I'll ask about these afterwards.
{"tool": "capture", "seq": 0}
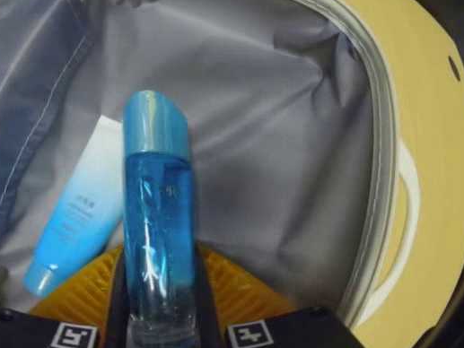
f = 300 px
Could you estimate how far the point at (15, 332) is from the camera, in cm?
~5.8 cm
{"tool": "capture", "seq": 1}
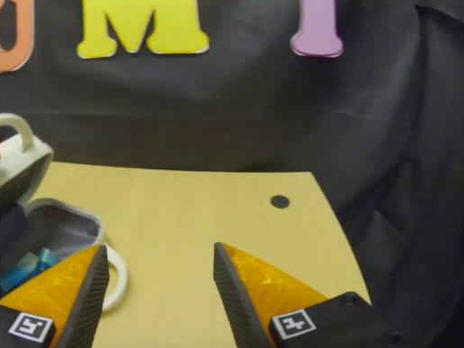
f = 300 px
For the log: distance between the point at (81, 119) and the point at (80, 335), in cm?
~80.7 cm
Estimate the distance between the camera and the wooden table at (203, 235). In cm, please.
~61.5 cm
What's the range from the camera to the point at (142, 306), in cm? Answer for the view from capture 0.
~11.1 cm
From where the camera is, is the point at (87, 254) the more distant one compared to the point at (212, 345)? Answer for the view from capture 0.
yes
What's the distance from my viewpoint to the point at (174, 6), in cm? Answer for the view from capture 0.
~19.7 cm
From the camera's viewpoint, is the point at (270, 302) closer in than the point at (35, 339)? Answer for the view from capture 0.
no
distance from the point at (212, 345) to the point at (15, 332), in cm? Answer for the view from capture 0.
~6.1 cm
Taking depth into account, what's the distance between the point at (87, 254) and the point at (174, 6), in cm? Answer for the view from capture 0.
~21.3 cm
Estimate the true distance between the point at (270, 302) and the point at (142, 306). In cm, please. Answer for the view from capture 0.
~5.4 cm
